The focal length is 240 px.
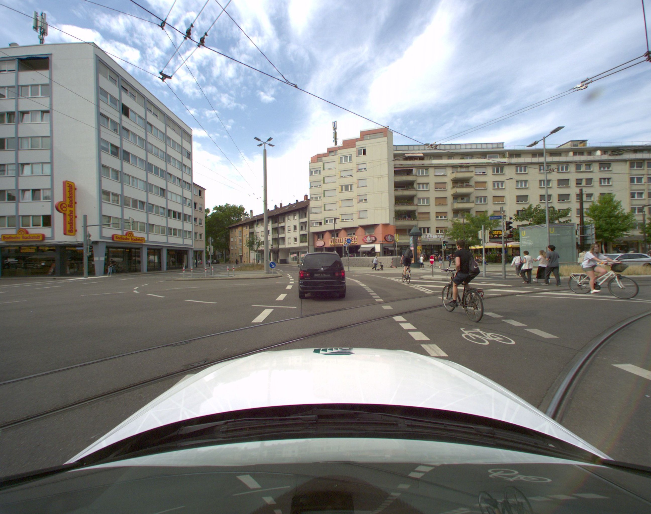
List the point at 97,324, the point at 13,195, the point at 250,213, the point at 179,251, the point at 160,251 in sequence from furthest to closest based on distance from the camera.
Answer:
the point at 250,213 → the point at 179,251 → the point at 160,251 → the point at 13,195 → the point at 97,324

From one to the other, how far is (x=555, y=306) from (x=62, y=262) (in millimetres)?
40993

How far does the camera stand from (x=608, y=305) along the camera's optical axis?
271 inches

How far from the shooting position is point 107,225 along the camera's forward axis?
27635 mm

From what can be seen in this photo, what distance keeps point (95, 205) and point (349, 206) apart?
3513cm

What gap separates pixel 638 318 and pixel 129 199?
136 ft

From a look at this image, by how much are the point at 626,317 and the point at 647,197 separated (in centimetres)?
6522

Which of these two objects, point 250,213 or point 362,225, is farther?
point 250,213

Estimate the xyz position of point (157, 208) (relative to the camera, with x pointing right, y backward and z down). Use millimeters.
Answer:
(-25100, -35364, -6770)

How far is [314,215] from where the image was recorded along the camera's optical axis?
5247 centimetres

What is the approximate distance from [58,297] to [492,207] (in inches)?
2176

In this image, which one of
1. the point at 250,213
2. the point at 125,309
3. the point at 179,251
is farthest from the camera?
the point at 250,213

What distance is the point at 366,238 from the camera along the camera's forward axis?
44.0 metres

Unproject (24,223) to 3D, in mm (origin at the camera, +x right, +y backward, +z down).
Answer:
(-33294, -26545, -3417)

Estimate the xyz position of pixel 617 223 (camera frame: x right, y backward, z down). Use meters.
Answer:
(30.85, -26.11, -3.42)

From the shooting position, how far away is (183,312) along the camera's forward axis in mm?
6918

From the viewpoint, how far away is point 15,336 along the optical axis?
4937 millimetres

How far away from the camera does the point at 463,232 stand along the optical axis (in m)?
32.8

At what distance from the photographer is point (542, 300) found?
775 cm

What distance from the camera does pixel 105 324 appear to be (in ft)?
18.9

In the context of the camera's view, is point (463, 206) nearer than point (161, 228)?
No

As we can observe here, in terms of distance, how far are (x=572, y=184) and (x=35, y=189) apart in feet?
260

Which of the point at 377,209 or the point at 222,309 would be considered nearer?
the point at 222,309
